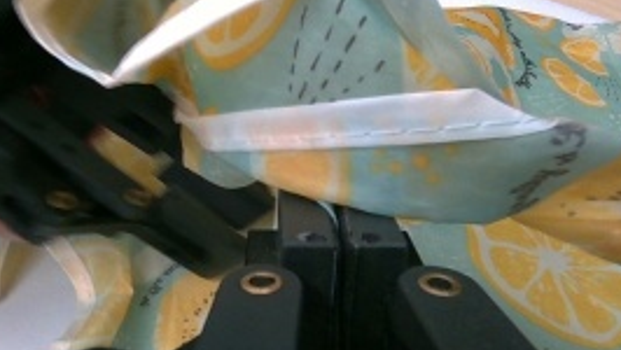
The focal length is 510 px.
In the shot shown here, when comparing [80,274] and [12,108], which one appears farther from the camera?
[80,274]

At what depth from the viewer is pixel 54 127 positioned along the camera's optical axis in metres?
0.139

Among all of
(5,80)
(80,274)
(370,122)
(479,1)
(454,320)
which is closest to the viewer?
(454,320)

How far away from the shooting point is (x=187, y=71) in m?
0.092

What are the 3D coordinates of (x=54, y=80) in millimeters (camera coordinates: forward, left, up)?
(144, 76, 28)

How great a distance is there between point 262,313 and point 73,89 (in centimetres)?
11.2

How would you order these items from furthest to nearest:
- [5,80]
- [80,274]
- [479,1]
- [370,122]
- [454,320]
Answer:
1. [479,1]
2. [80,274]
3. [5,80]
4. [370,122]
5. [454,320]

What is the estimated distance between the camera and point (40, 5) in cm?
11.2

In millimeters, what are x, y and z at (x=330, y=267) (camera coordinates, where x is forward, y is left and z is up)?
(80, -3, -14)

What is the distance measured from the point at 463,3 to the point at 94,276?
0.270m

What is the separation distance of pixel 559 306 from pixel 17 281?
216 millimetres

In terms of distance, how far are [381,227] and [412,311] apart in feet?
0.066

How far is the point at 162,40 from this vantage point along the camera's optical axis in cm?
8.5

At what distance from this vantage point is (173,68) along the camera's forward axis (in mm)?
94

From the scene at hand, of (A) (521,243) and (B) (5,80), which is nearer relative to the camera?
(B) (5,80)

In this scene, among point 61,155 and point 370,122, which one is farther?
point 61,155

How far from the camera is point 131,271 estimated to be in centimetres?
19.2

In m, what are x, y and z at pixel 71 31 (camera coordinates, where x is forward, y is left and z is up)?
(0.119, 0.059, 0.035)

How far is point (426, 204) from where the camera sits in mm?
91

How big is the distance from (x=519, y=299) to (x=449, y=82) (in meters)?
0.131

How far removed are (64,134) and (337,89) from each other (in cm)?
9.1

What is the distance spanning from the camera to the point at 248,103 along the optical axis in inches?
3.67

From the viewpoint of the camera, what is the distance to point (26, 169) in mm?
133
